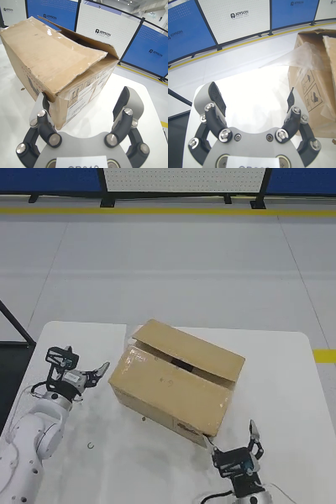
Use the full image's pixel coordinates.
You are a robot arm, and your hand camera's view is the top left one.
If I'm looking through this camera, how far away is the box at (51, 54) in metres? It's about 0.14 meters away.
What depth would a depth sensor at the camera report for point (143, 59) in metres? About 2.05 meters from the camera.
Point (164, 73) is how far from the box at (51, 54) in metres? 3.09 meters or so.
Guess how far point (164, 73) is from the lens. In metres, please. I'd say 2.07 meters.
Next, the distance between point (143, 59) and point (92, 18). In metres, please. Looks like 1.75 meters.
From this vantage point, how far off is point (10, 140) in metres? Point (10, 140) sits about 0.18 meters away.
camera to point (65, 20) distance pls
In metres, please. That's 1.99 meters.
